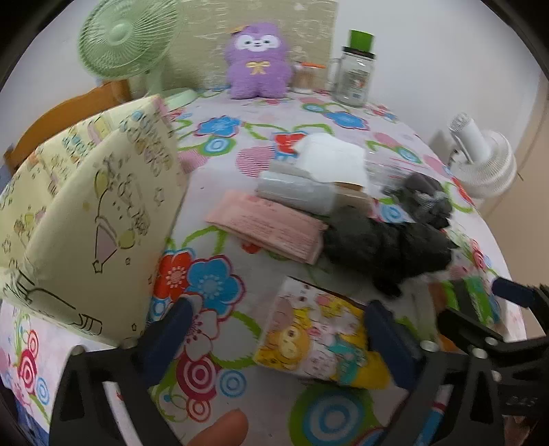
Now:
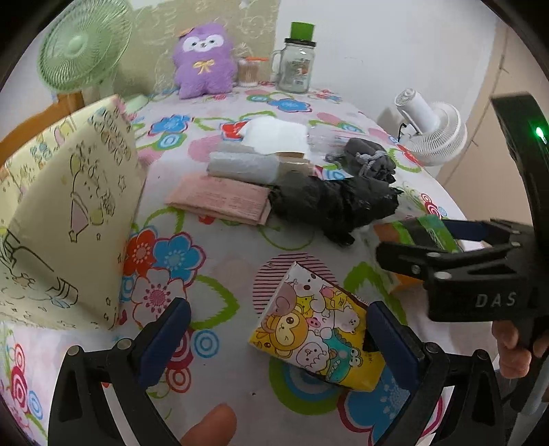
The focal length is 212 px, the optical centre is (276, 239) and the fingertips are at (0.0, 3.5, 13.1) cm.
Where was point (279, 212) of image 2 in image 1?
[331, 257]
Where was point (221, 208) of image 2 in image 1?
[267, 239]
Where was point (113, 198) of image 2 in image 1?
[148, 215]
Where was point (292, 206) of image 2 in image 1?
[348, 255]
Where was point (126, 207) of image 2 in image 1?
[162, 222]
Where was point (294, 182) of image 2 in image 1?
[353, 227]
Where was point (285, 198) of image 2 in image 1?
[341, 247]
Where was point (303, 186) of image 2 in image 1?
[362, 234]
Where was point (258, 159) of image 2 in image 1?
[313, 186]
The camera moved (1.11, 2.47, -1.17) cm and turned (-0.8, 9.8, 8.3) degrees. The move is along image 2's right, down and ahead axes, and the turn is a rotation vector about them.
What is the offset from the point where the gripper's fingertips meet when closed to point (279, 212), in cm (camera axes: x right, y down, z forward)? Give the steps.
Same point in image 1: (331, 257)
Lens distortion: small
Corrected for the turn = (331, 257) rotated by (0.8, -9.8, -8.3) degrees = (295, 248)
Shift in y = 248 - 212 = 36 px
Pixels from centre = 248 - 239 = 9 px
Depth = (focal length * move down - pixels from centre * move ahead) / shift = (212 * 2.47 - 9 * (-1.17)) / 36 = (523.64 - (-10.53)) / 36 = 534.17 / 36 = 14.8 cm
Right of the camera = (x - centre x) * depth / focal length = (279 - 276) * 14.8 / 212 = 0.2 cm
Down from the camera = (y - centre y) * depth / focal length = (212 - 239) * 14.8 / 212 = -1.9 cm
From the fingertips = (right, down, depth) - fingertips = (0.2, -1.9, 14.8) - (0.0, 3.5, 13.1) = (0.2, -5.4, 1.7) cm
Between the fingers? no
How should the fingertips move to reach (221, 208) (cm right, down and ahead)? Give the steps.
Same point in image 1: (267, 239)
Lens distortion: small
Corrected for the turn = (267, 239) rotated by (0.8, -9.8, -8.3) degrees = (230, 240)
Shift in y = 240 - 208 = 32 px
Pixels from centre = 240 - 239 = 1 px
Depth = (focal length * move down - pixels from centre * move ahead) / shift = (212 * 2.47 - 1 * (-1.17)) / 32 = (523.64 - (-1.17)) / 32 = 524.81 / 32 = 16.4 cm
Right of the camera ~ -4.5 cm
Down from the camera ~ -2.5 cm
From the fingertips = (right, down, depth) - fingertips = (-4.5, -2.5, 16.4) - (0.0, 3.5, 13.1) = (-4.5, -6.0, 3.3) cm
Between the fingers? no
